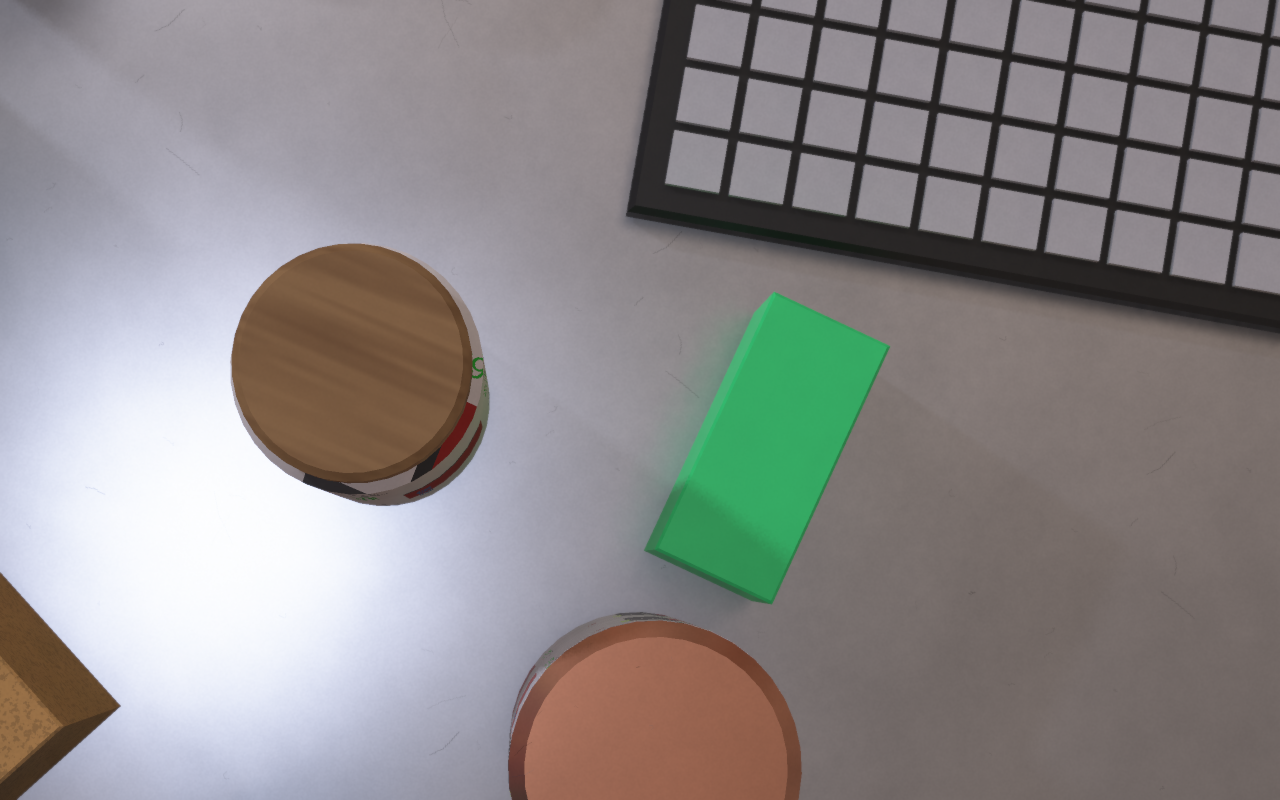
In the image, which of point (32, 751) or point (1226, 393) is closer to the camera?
point (32, 751)

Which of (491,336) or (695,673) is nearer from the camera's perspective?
(695,673)

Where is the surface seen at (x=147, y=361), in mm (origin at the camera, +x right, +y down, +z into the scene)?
(-145, -11, 714)

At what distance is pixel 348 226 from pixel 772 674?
0.601 ft

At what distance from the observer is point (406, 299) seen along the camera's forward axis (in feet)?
1.87

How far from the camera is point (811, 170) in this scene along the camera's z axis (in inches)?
27.95

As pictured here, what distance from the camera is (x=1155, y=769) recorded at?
720 mm

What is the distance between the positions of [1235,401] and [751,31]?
184 mm

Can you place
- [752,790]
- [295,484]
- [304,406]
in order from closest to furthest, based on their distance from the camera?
[304,406], [752,790], [295,484]

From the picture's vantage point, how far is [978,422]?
0.72m

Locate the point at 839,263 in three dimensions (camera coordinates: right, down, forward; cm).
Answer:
(6.0, -4.1, 72.6)

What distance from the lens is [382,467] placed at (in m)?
0.57

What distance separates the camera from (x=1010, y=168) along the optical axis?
0.71 m

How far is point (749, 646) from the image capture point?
2.352 feet

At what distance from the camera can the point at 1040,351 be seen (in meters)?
0.73

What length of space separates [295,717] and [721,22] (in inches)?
9.43

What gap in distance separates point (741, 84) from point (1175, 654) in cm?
21.4
